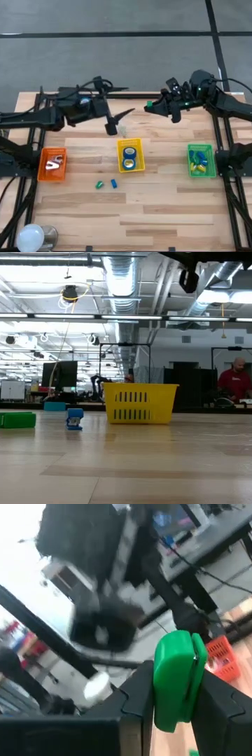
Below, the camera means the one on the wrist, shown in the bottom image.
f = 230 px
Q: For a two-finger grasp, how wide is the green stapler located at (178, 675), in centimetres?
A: The green stapler located at (178, 675) is approximately 1.7 centimetres in width.
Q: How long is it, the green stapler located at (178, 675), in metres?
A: Based on the photo, the length of the green stapler located at (178, 675) is estimated at 0.043 metres.
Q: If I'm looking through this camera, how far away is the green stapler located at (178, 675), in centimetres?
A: Measured from the camera, the green stapler located at (178, 675) is 8.0 centimetres away.
